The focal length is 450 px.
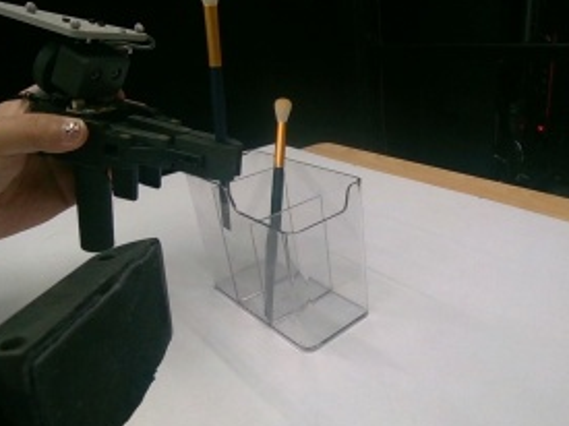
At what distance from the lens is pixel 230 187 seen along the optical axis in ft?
1.06

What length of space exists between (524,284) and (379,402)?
15.8cm

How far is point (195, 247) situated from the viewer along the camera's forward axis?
1.491 ft

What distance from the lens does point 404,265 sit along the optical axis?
1.207 ft

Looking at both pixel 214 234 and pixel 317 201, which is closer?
pixel 317 201

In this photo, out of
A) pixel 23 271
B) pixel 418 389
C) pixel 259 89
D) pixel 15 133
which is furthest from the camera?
pixel 259 89

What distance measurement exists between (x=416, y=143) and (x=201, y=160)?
149.6 centimetres

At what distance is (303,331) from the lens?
284 millimetres

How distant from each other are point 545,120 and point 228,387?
2028mm

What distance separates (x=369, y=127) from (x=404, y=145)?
177 mm

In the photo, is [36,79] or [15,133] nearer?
[15,133]

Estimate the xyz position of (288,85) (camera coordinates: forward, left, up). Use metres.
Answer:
(1.416, -0.018, 0.394)

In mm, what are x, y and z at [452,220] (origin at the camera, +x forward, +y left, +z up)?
(429, -166, -7)

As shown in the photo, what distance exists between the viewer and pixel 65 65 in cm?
29.5

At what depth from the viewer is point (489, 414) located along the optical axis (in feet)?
0.73

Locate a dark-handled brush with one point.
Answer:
(214, 69)

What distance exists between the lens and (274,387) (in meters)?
0.27

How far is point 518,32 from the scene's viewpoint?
1.75 m
